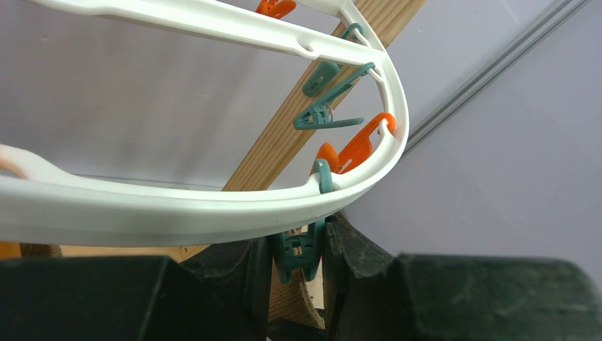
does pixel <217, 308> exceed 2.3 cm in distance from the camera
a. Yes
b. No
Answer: a
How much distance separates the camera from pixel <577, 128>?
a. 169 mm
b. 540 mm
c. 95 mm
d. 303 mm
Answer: b
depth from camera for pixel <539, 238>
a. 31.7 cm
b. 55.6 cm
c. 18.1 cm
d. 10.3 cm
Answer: b
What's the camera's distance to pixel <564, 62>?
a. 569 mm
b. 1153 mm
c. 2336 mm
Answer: a
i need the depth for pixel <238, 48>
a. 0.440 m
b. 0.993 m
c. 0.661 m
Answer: a
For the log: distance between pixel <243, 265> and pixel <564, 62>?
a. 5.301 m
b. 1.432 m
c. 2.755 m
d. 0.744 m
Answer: d
